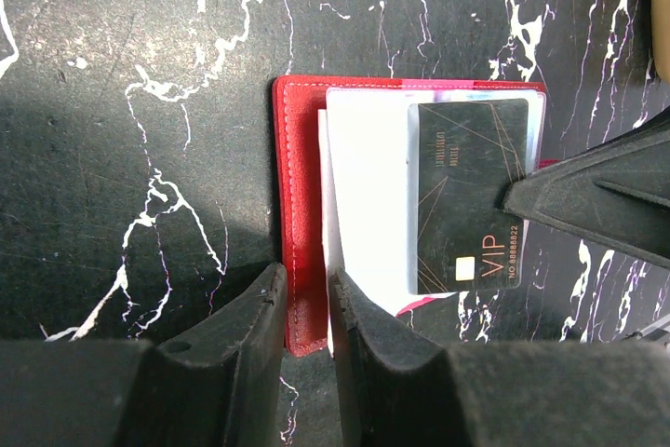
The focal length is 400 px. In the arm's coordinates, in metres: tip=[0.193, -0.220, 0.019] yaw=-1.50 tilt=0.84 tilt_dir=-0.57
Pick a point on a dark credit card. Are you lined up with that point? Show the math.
Dark credit card: pixel (474, 132)
Going straight down, the gripper lands at: (301, 273)
Error right in the image ≈ 0.074 m
Error up in the image ≈ 0.052 m
Image right, in the arm's axes = (cos(yaw), sin(yaw)) = (cos(-1.50), sin(-1.50)) = (0.071, -0.997)
Image up, in the arm's axes = (-sin(yaw), cos(yaw)) = (0.997, 0.071)
Move = error right × image right + error up × image up = 0.074 × (0.071, -0.997) + 0.052 × (0.997, 0.071) = (0.057, -0.070) m
Goal = tip + move = (0.193, -0.220) + (0.057, -0.070) = (0.250, -0.290) m
Distance to move = √(0.057² + (-0.070)²) = 0.090 m
Lined up (within 0.02 m)? 0.090 ≥ 0.02, so no
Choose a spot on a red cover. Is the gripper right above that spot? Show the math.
Red cover: pixel (298, 90)
Going straight down, the gripper lands at: (301, 273)
Error right in the image ≈ -0.001 m
Error up in the image ≈ 0.065 m
Image right, in the arm's axes = (cos(yaw), sin(yaw)) = (cos(-1.50), sin(-1.50)) = (0.071, -0.997)
Image up, in the arm's axes = (-sin(yaw), cos(yaw)) = (0.997, 0.071)
Move = error right × image right + error up × image up = -0.001 × (0.071, -0.997) + 0.065 × (0.997, 0.071) = (0.065, 0.006) m
Goal = tip + move = (0.193, -0.220) + (0.065, 0.006) = (0.258, -0.214) m
Distance to move = √(0.065² + 0.006²) = 0.065 m
Lined up (within 0.02 m)? 0.065 ≥ 0.02, so no
